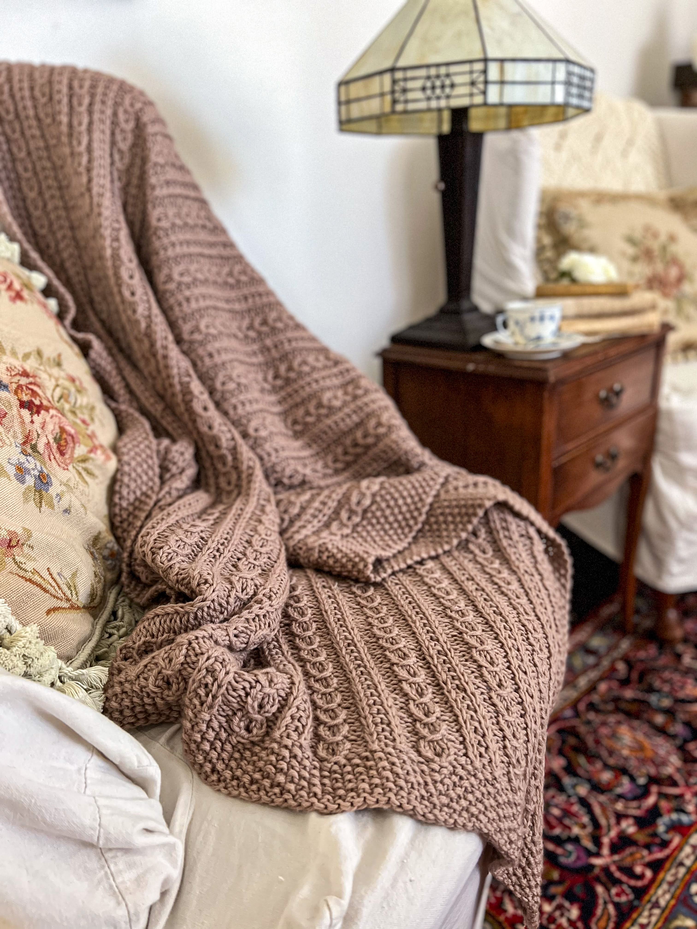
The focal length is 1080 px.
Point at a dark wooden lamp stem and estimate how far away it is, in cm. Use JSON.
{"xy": [457, 243], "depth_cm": 161.7}
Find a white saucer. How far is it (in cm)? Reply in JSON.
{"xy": [533, 349], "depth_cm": 152.8}
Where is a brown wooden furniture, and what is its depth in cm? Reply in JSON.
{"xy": [543, 424], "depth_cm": 152.0}
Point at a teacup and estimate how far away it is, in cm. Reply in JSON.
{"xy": [530, 321], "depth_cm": 154.2}
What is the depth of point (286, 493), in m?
1.344
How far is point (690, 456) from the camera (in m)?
1.817
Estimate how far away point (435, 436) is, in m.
1.682
